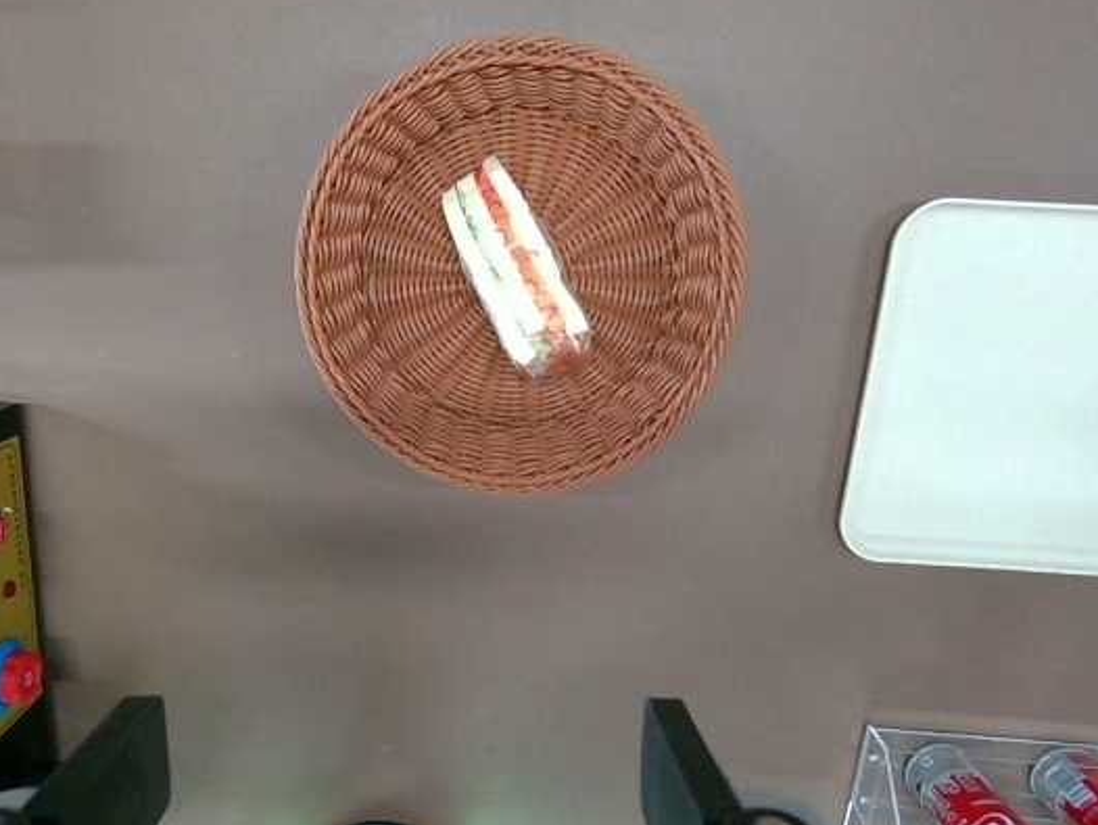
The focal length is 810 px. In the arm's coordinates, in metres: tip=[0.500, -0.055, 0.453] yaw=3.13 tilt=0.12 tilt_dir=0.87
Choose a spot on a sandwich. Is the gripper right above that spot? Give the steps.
Sandwich: at (514, 268)
Where the gripper would land: (495, 370)
Error right in the picture: about 0.015 m
Error up in the picture: about 0.075 m
Picture right, in the arm's axes = (cos(yaw), sin(yaw)) = (cos(3.13), sin(3.13)) = (-1.000, 0.012)
Picture up, in the arm's axes = (-sin(yaw), cos(yaw)) = (-0.012, -1.000)
Move = error right * picture right + error up * picture up = 0.015 * (-1.000, 0.012) + 0.075 * (-0.012, -1.000) = (-0.016, -0.075) m
New position = tip + move = (0.500, -0.055) + (-0.016, -0.075) = (0.484, -0.130) m
Distance to move = sqrt((-0.016)^2 + (-0.075)^2) = 0.077 m
Lined up (within 0.02 m)? 0.077 >= 0.02, so no
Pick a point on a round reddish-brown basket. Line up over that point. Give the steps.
Round reddish-brown basket: at (383, 358)
Where the gripper would land: (495, 370)
Error right in the picture: about -0.081 m
Error up in the picture: about 0.010 m
Picture right, in the arm's axes = (cos(yaw), sin(yaw)) = (cos(3.13), sin(3.13)) = (-1.000, 0.012)
Picture up, in the arm's axes = (-sin(yaw), cos(yaw)) = (-0.012, -1.000)
Move = error right * picture right + error up * picture up = -0.081 * (-1.000, 0.012) + 0.010 * (-0.012, -1.000) = (0.081, -0.011) m
New position = tip + move = (0.500, -0.055) + (0.081, -0.011) = (0.581, -0.066) m
Distance to move = sqrt(0.081^2 + (-0.011)^2) = 0.082 m
Already lined up (within 0.02 m)? 0.082 >= 0.02, so no
